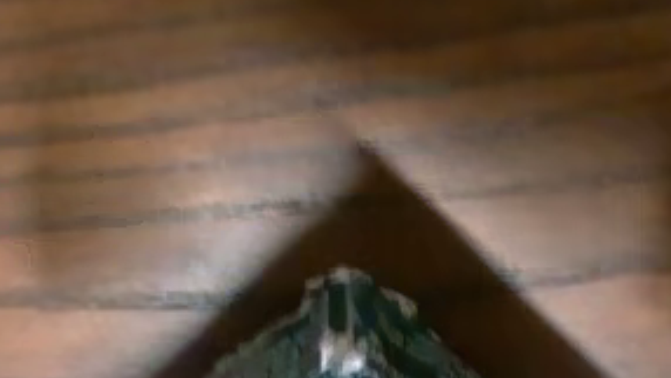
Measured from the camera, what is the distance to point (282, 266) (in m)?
0.115

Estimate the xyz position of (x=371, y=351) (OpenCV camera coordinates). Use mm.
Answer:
(5, 21, 100)

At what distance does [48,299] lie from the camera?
119mm

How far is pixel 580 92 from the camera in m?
0.106

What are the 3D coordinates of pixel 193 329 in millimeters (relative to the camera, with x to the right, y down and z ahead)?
(-23, 23, 120)

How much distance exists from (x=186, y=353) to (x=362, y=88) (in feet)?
0.167

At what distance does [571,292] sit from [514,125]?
0.090 ft

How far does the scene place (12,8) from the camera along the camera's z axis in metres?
0.105

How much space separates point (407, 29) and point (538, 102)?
0.021 meters

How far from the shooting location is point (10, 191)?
113 millimetres

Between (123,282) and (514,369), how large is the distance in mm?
63

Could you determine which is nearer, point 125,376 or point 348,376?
point 348,376

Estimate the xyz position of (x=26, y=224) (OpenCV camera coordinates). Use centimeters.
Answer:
(-4.8, 0.5, 11.5)

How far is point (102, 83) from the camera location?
0.353 feet

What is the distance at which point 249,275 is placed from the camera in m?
0.116

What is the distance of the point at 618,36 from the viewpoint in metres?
0.103

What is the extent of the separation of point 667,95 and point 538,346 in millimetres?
41

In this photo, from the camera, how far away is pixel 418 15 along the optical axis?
103 mm

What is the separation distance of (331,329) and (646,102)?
52 millimetres
